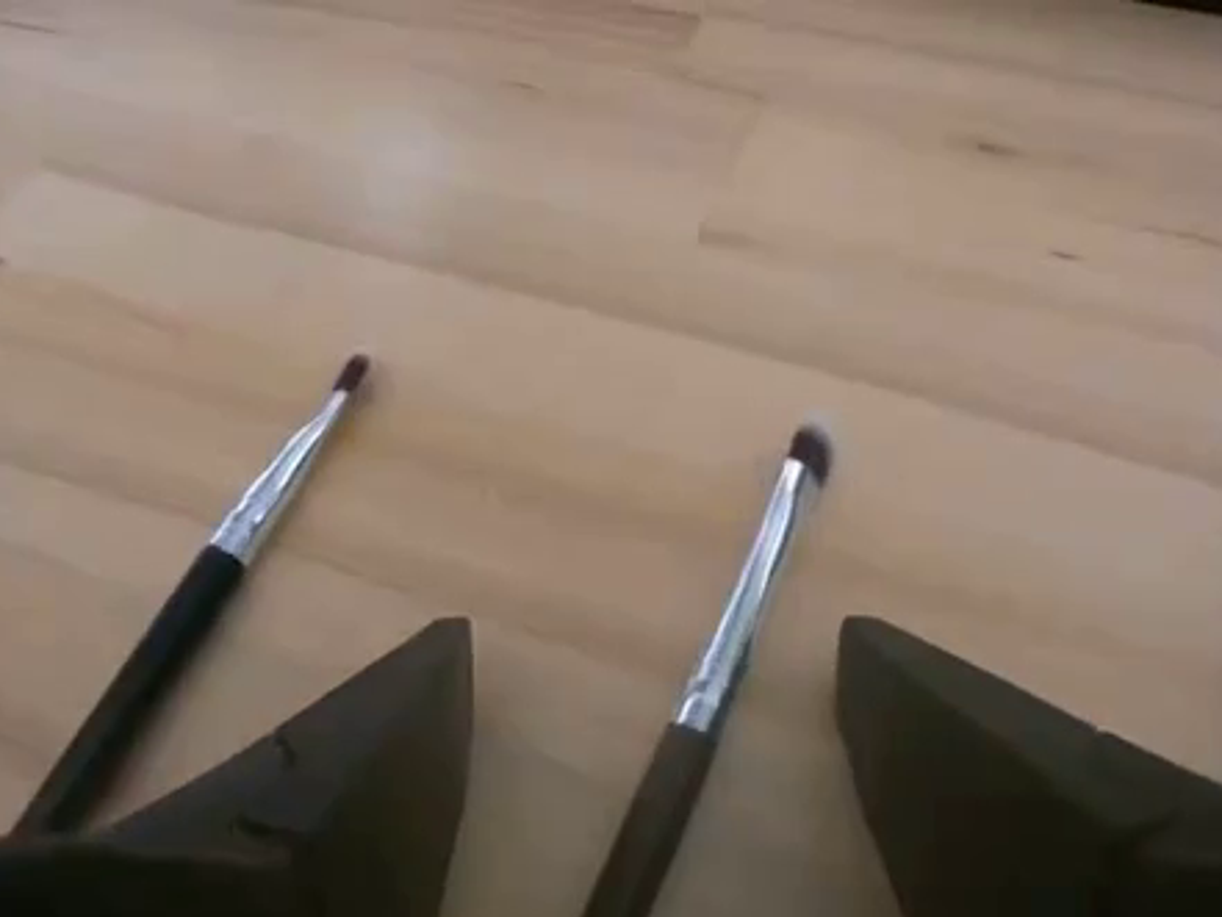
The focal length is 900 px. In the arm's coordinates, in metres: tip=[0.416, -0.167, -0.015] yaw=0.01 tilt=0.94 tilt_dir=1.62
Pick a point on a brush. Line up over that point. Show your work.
Brush: at (710, 669)
Spot straight below the gripper: (667, 657)
Error right in the picture ≈ 0.006 m
Error up in the picture ≈ -0.002 m
Picture right, in the arm's axes = (cos(yaw), sin(yaw)) = (cos(0.01), sin(0.01)) = (1.000, 0.010)
Picture up, in the arm's axes = (-sin(yaw), cos(yaw)) = (-0.010, 1.000)
Move = error right * picture right + error up * picture up = 0.006 * (1.000, 0.010) + (-0.002) * (-0.010, 1.000) = (0.006, -0.002) m
Target = tip + move = (0.416, -0.167) + (0.006, -0.002) = (0.422, -0.169) m
Distance to move = sqrt(0.006^2 + (-0.002)^2) = 0.006 m
Lined up to begin with (within 0.02 m)? 0.006 < 0.02, so yes
